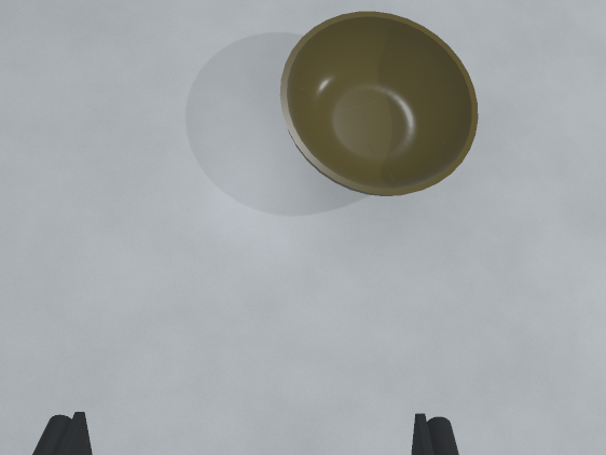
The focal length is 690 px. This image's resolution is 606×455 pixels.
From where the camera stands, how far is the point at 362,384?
0.302 m

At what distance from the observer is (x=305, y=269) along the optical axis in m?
0.314

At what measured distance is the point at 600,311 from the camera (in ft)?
1.081

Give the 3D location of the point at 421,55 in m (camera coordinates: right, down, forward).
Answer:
(0.058, -0.084, 0.337)

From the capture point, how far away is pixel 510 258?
331mm

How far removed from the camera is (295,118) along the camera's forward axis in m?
0.319

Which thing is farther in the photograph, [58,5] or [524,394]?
[58,5]

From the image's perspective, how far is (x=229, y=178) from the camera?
0.322 m

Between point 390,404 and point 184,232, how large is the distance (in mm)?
120

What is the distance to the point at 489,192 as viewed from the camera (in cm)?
34.0

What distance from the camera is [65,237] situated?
0.302 metres

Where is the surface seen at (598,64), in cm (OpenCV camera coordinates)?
(16.2, -8.9, 37.4)

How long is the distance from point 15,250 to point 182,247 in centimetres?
7.1

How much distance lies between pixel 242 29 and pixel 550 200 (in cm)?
17.7

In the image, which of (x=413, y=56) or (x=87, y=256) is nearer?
(x=87, y=256)

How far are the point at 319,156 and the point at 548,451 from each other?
16.9 cm

